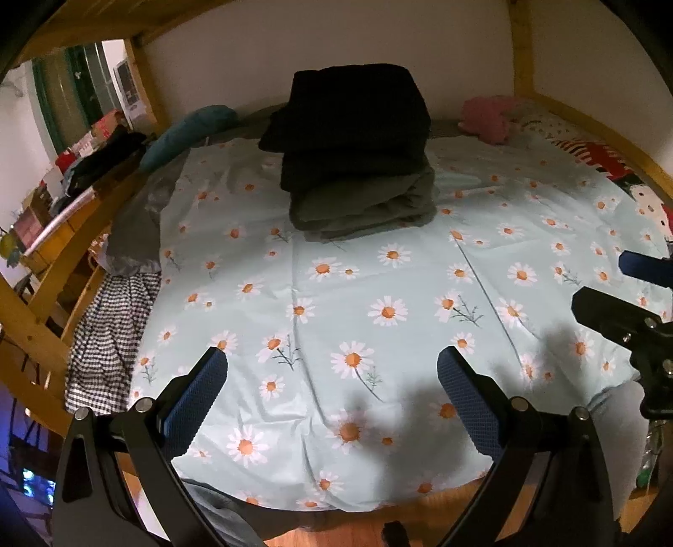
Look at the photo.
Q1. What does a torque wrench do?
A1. It tightens a fastener to a chosen amount of torque.

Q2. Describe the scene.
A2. A wooden-framed bed fills most of the view, covered with a pale floral sheet and holding a pile of folded dark fabric. Cluttered belongings sit to the left, and black gripper parts reach in from the bottom and right edges.

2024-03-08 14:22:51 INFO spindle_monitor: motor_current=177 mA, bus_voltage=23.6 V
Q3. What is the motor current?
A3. The motor current is 177 mA.

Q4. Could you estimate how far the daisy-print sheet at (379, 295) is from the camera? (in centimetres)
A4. Roughly 40.7 centimeters.

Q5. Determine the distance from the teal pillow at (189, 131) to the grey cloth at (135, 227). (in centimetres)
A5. Somewhere around 45.3 centimeters.

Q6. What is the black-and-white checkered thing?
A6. It is a piece of checkered fabric hanging over the side of the bed.

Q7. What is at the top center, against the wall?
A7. A stack of folded dark fabric

